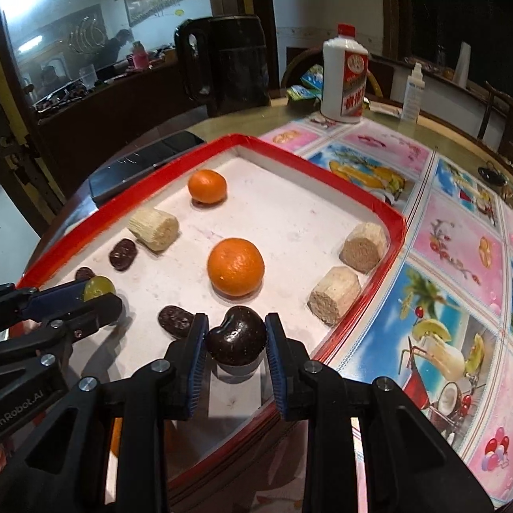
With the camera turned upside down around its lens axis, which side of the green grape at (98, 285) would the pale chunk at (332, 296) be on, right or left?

Left.

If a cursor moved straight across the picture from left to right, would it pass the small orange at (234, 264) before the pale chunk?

Yes.

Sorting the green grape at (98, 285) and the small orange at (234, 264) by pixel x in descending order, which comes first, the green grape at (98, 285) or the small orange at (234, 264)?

The small orange.

